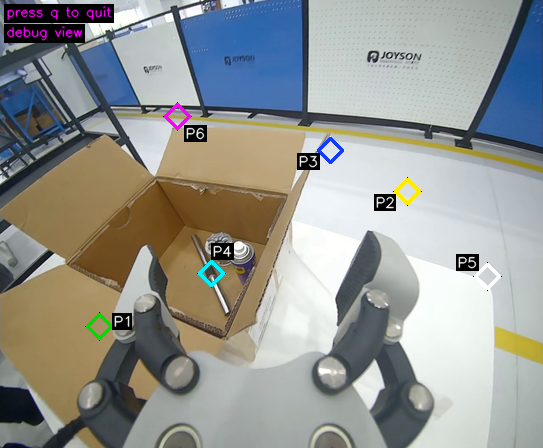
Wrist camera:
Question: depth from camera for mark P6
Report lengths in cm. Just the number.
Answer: 283.4

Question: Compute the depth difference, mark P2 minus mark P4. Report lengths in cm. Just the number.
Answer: 94.4

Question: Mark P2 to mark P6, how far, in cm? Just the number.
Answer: 296.8

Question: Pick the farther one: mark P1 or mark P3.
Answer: mark P3

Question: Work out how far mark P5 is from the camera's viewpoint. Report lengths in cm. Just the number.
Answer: 94.9

